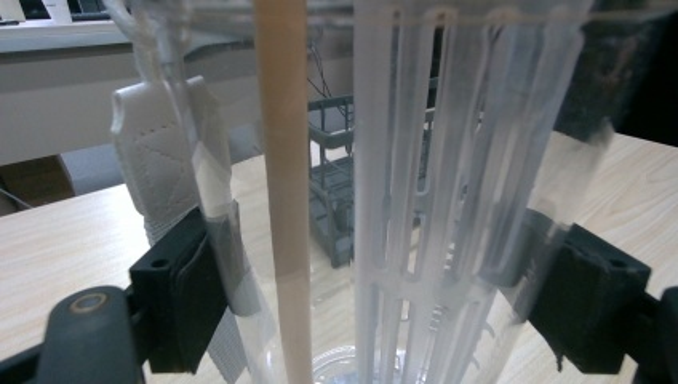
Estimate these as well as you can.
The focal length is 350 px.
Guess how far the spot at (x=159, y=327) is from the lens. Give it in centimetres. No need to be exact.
7 cm.
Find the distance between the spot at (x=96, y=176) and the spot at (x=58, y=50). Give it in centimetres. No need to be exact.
78 cm.
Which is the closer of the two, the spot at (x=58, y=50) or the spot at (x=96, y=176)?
The spot at (x=58, y=50).
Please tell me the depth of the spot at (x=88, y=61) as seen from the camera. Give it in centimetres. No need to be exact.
121 cm.
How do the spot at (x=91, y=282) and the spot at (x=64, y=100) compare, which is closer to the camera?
The spot at (x=91, y=282).
